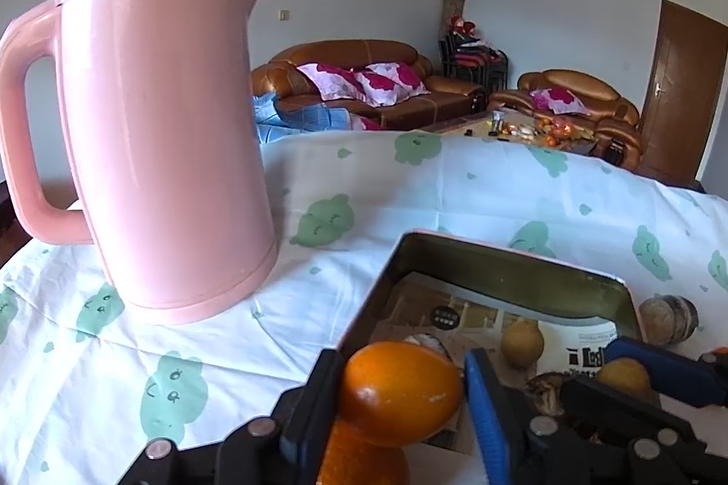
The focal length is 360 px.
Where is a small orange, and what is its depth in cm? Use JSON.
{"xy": [398, 393], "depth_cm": 10.1}
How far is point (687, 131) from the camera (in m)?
2.897
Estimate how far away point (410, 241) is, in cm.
22.2
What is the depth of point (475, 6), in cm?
345.3
